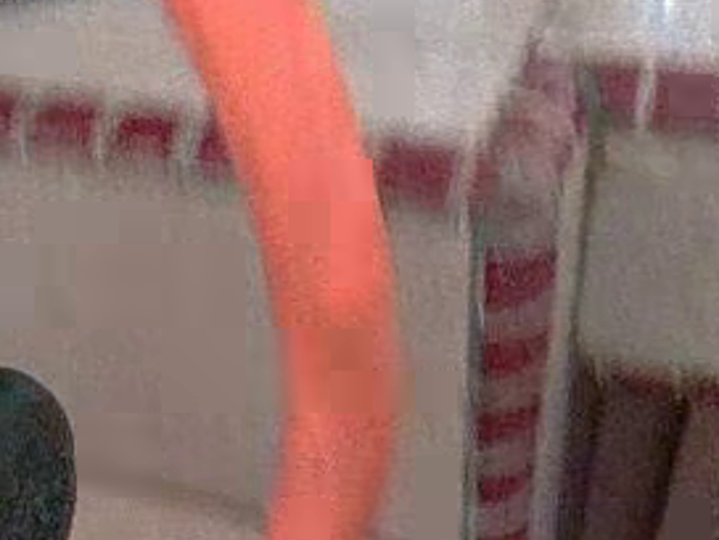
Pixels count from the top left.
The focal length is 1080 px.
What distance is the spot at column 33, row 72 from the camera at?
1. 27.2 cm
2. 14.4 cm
1. 27.2 cm

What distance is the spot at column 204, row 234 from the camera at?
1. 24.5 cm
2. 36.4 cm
1. 24.5 cm

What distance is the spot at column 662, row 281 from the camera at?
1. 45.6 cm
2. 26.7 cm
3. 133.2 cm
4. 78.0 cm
2. 26.7 cm

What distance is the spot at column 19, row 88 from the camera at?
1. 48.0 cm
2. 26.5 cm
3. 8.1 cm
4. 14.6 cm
2. 26.5 cm

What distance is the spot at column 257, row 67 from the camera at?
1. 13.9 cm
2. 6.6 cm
1. 13.9 cm

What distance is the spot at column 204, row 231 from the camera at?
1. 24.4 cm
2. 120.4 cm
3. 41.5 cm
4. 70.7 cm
1. 24.4 cm

